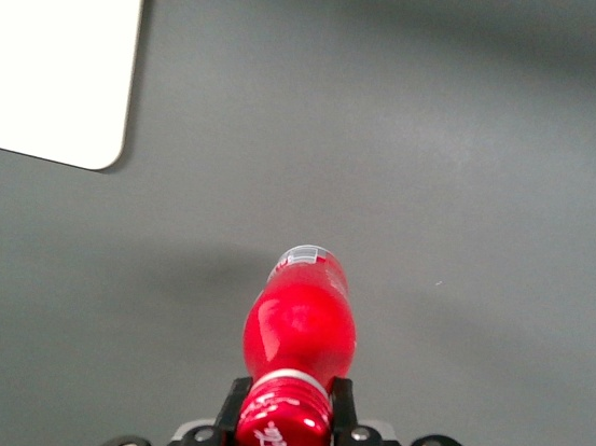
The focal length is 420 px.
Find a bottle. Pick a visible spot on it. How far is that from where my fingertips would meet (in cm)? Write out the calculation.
Where the fingertips would meet: pixel (287, 401), depth ≈ 15.5 cm
Bottle: pixel (300, 331), depth ≈ 15.9 cm
Forward = object depth - fingertip depth = 15.9 - 15.5 = 0.4 cm
Right of the fingertips ≈ 0.5 cm
Down from the fingertips ≈ -2.6 cm
Total distance = √(forward² + right² + down²) = √(0.4² + 0.5² + (-2.6)²) = 2.7 cm
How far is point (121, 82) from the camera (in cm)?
45.2
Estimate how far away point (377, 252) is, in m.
0.480
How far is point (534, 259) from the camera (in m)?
0.476
